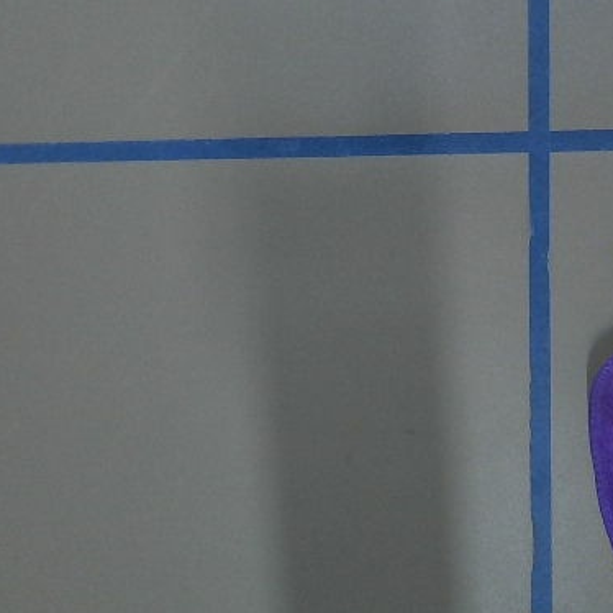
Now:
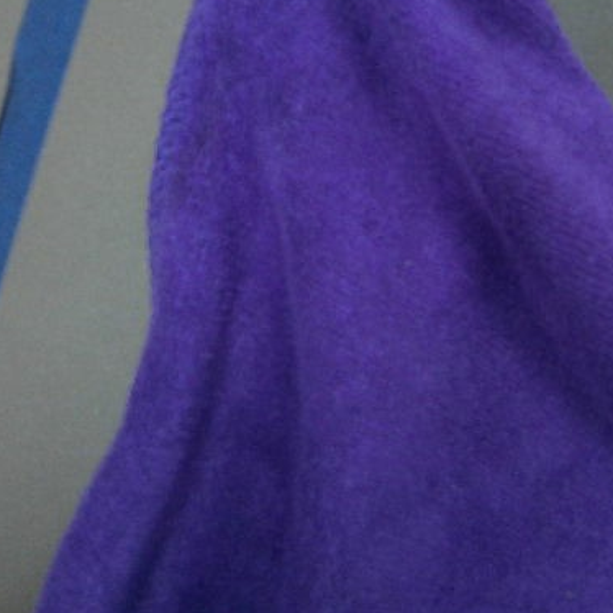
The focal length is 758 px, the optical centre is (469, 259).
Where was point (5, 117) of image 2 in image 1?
[534, 536]
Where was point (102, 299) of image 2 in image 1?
[589, 590]
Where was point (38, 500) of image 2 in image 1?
out of view
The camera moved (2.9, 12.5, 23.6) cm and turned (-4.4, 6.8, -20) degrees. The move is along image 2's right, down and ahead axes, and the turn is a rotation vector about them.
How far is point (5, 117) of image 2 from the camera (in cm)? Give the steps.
In image 1: (534, 536)
Lens distortion: small
With the camera's turn undone = (534, 536) rotated by (4.4, -6.8, 20) degrees = (358, 464)
Parallax in x = 358 - 5 = 353 px
Pixels from centre = 358 - 469 = -111 px
Depth = (focal length × move right - pixels from centre × move ahead) / parallax = (758 × 2.9 - (-111) × 23.6) / 353 = (2198.2 - (-2619.6)) / 353 = 4817.8 / 353 = 13.6 cm
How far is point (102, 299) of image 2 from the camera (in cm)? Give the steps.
In image 1: (589, 590)
Lens distortion: small
With the camera's turn undone = (589, 590) rotated by (4.4, -6.8, 20) degrees = (391, 528)
Parallax in x = 391 - 102 = 289 px
Pixels from centre = 391 - 469 = -78 px
Depth = (focal length × move right - pixels from centre × move ahead) / parallax = (758 × 2.9 - (-78) × 23.6) / 289 = (2198.2 - (-1840.8)) / 289 = 4039 / 289 = 14.0 cm
